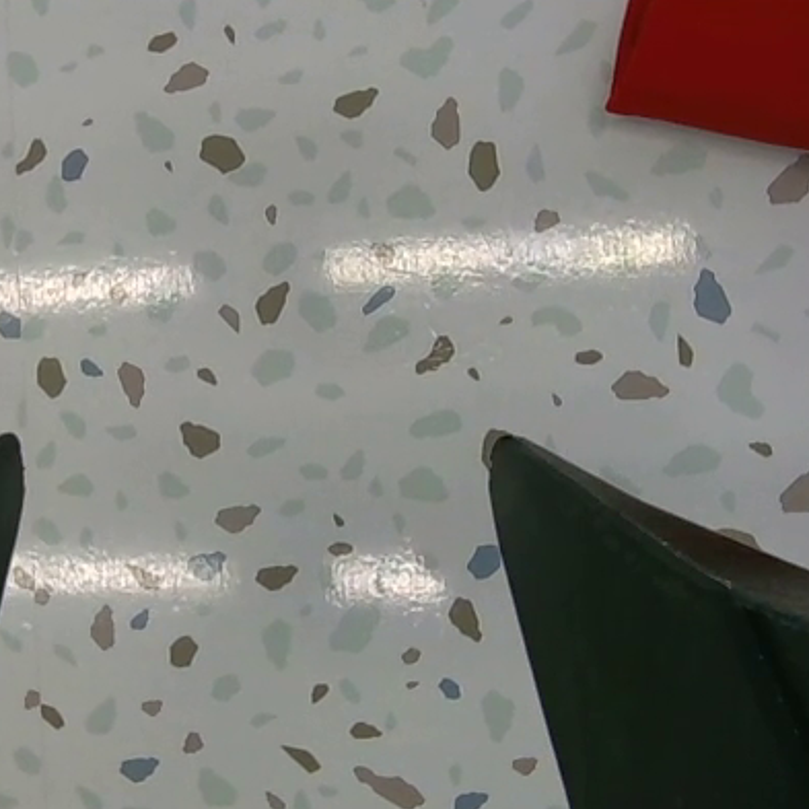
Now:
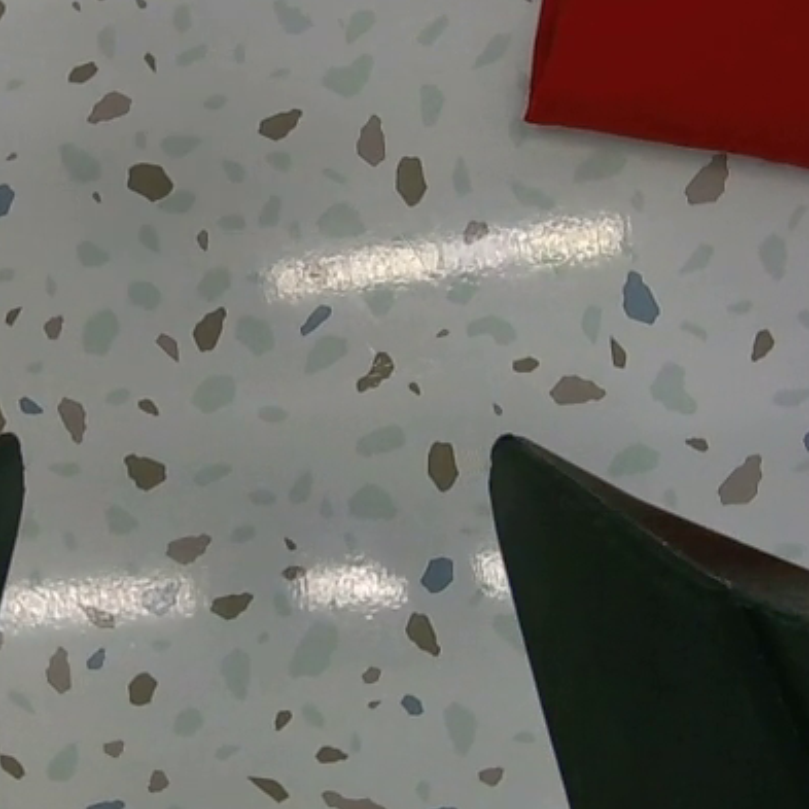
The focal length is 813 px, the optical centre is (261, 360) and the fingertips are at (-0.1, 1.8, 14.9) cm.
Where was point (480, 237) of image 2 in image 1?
[551, 226]
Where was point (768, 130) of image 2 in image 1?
out of view
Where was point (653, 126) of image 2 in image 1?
[738, 122]
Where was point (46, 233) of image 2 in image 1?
[117, 199]
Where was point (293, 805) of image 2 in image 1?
[324, 777]
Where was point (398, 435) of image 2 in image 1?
[454, 420]
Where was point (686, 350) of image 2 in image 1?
[756, 353]
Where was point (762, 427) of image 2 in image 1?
out of view
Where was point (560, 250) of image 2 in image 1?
[633, 242]
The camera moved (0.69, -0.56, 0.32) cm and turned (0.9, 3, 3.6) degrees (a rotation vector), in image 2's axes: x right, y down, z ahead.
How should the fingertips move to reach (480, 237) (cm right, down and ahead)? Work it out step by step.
Match in image 1: (551, 226)
Lens distortion: small
With the camera's turn undone = (551, 226) rotated by (-0.9, -3, -3.6) degrees = (495, 225)
Disparity in x = 495 - 480 = 15 px
Pixels from centre = 495 - 261 = 234 px
Depth = (focal length * move right - pixels from centre * move ahead) / disparity = (813 * 0.69 - 234 * 0.32) / 15 = (560.97 - 74.88) / 15 = 486.09 / 15 = 32.4 cm
Right of the camera = (x - centre x) * depth / focal length = (480 - 261) * 32.4 / 813 = 8.7 cm
Down from the camera = (y - centre y) * depth / focal length = (237 - 360) * 32.4 / 813 = -4.9 cm
Offset = (right, down, depth) - fingertips = (8.7, -4.9, 32.4) - (-0.1, 1.8, 14.9) = (8.8, -6.7, 17.5) cm
Between the fingers? no
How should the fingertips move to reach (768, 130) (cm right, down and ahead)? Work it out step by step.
Match in image 1: out of view, so can't triangulate
Estimated depth: about 30.0 cm
Right of the camera: about 19.0 cm
Down from the camera: about -8.6 cm
Offset = (right, down, depth) - fingertips = (19.0, -8.6, 30.0) - (-0.1, 1.8, 14.9) = (19.1, -10.4, 15.1) cm
Between the fingers? no
